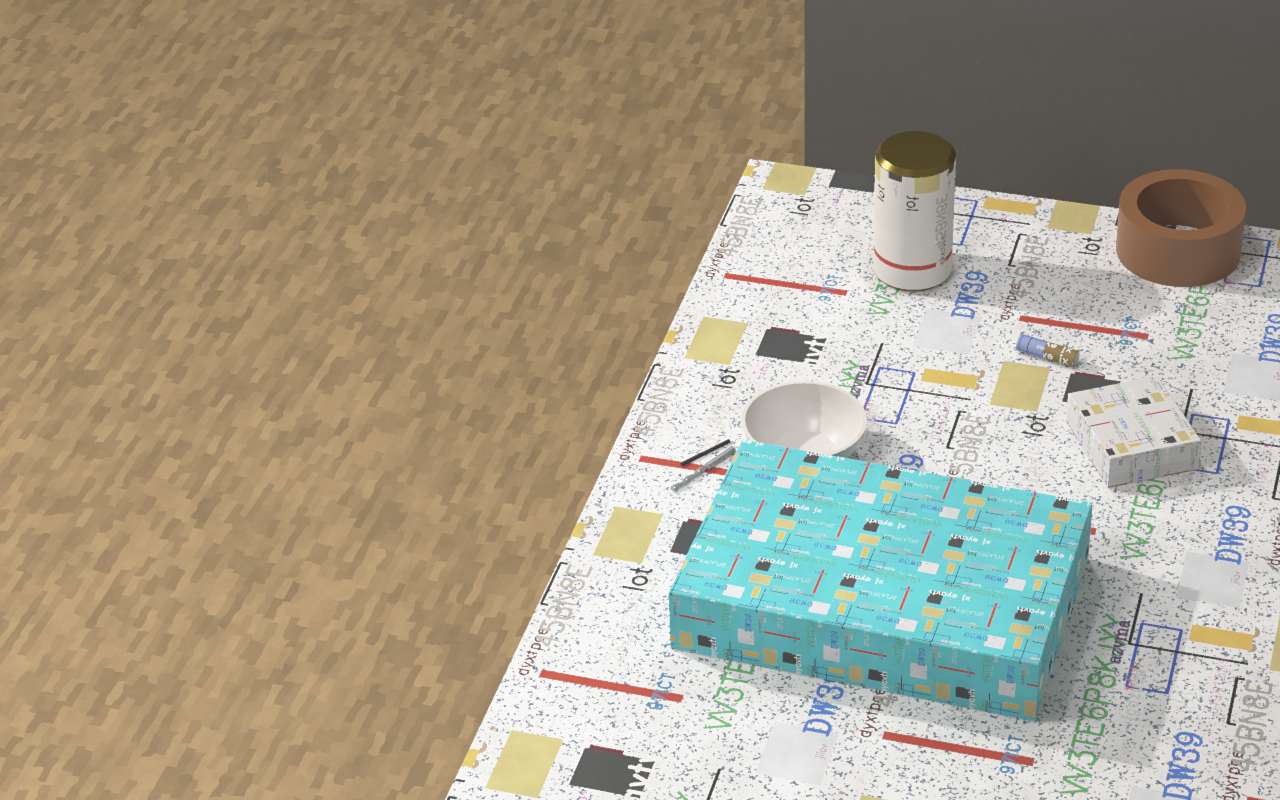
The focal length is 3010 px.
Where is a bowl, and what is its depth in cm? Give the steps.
Location: (806, 418)
Endpoints: (746, 404), (865, 426)
Size in pixels = √((865 - 746)² + (426 - 404)²) = 121 px
True size ≈ 9.5 cm
Depth = focal length · true size / size in pixels = 3010 · 9.5 / 121 = 236.3 cm
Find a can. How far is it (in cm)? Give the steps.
Location: (914, 210)
Endpoints: (912, 291), (916, 131)
Size in pixels = √((916 - 912)² + (291 - 131)²) = 160 px
True size ≈ 13.4 cm
Depth = focal length · true size / size in pixels = 3010 · 13.4 / 160 = 252.1 cm
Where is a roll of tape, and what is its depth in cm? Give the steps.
Location: (1177, 247)
Endpoints: (1118, 223), (1243, 233)
Size in pixels = √((1243 - 1118)² + (233 - 223)²) = 125 px
True size ≈ 10.2 cm
Depth = focal length · true size / size in pixels = 3010 · 10.2 / 125 = 245.6 cm
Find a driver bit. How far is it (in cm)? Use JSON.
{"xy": [705, 452], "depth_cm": 235.8}
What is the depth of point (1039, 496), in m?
2.221
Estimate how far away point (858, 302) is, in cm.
251.2
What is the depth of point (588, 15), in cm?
469.1
